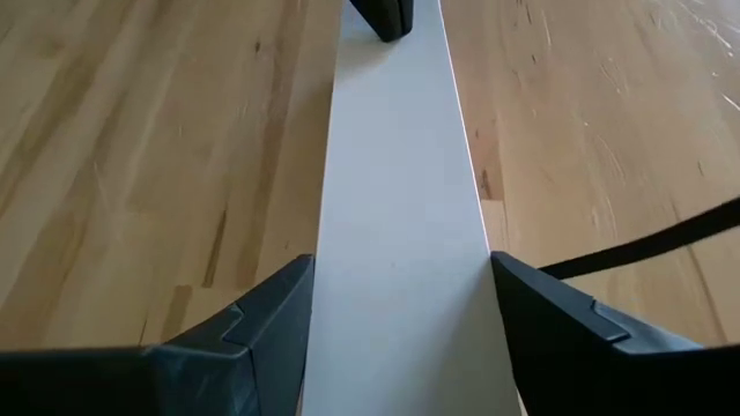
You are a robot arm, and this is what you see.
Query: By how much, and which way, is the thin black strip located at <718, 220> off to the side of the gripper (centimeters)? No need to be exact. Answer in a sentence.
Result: The TCP must translate sideways to align with the thin black strip located at <718, 220>, by 17 cm to the right.
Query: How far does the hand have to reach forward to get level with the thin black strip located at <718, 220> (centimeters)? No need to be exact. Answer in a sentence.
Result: The gripper's remaining advance to be level with the thin black strip located at <718, 220> is 8 cm.
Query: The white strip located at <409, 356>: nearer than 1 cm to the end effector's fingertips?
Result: no
